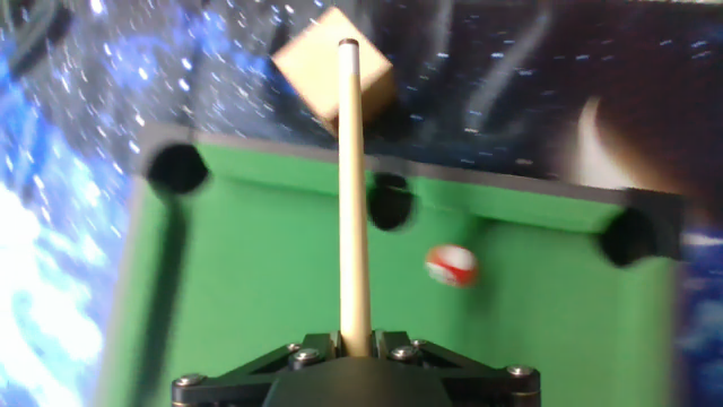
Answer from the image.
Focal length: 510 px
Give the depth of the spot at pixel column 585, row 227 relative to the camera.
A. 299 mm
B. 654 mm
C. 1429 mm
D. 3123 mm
A
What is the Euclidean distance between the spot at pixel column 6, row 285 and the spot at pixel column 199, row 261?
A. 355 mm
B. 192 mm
B
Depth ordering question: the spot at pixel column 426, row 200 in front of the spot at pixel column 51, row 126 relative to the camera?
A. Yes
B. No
A
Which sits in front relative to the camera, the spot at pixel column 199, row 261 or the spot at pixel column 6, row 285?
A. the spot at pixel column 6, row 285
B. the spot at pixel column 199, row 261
B
